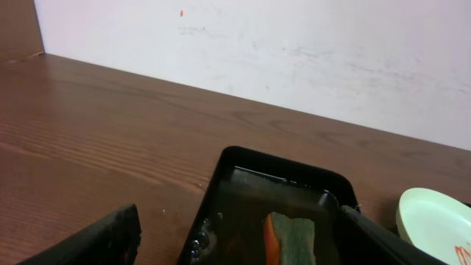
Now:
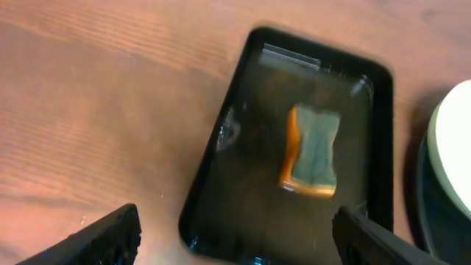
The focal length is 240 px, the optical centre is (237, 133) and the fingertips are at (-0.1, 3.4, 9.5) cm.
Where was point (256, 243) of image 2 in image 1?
out of view
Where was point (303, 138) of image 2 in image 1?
[282, 243]
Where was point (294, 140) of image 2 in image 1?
[274, 246]
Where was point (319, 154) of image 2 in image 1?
[301, 258]
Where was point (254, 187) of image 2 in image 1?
out of view
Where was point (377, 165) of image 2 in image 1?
out of view
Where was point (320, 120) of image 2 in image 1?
[296, 224]
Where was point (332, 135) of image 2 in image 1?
[310, 239]
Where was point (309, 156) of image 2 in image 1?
[292, 260]
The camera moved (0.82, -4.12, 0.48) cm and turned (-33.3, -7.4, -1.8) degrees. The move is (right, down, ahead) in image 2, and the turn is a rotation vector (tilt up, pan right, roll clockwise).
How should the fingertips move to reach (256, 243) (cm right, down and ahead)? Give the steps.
Same point in image 1: out of view, so can't triangulate
Depth ≈ 23.0 cm
Right of the camera = (x - centre x) × depth / focal length = (256 - 237) × 23.0 / 240 = 1.8 cm
Down from the camera = (y - centre y) × depth / focal length = (243 - 133) × 23.0 / 240 = 10.5 cm
Offset = (right, down, depth) - fingertips = (1.8, 10.5, 23.0) - (-0.1, 3.4, 9.5) = (1.9, 7.1, 13.5) cm
Between the fingers? no
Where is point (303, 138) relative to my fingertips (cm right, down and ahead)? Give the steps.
Same point in image 1: (282, 243)
Lens distortion: small
Without the rotation = (282, 243) rotated by (33.3, 7.4, 1.8) degrees = (309, 99)
Parallax in y = 99 - 138 = -39 px
Pixels from centre = 99 - 133 = -34 px
Depth = (focal length × move down - pixels from centre × move ahead) / parallax = (240 × (-4.12) - (-34) × 0.48) / (-39) = (-988.8 - (-16.32)) / (-39) = -972.48 / (-39) = 24.9 cm
Right of the camera = (x - centre x) × depth / focal length = (303 - 237) × 24.9 / 240 = 6.8 cm
Down from the camera = (y - centre y) × depth / focal length = (138 - 133) × 24.9 / 240 = 0.5 cm
Offset = (right, down, depth) - fingertips = (6.8, 0.5, 24.9) - (-0.1, 3.4, 9.5) = (6.9, -2.9, 15.4) cm
Between the fingers? no
